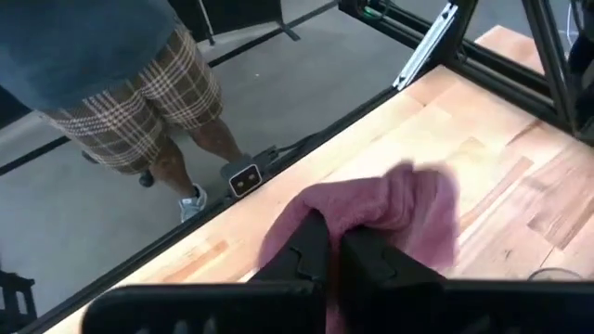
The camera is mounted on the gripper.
For the hat @ <399, 209> versus the surface at <146, 98>, the deeper object is the surface at <146, 98>.
Between the surface at <312, 228> and the surface at <104, 101>, the nearer to the camera turns out to be the surface at <312, 228>.
For the surface at <255, 55> versus the surface at <430, 196>, the deeper object is the surface at <255, 55>.
The surface at <329, 82> is at a depth of 202.5 centimeters.
The surface at <7, 137> sits 199.8 centimeters from the camera.
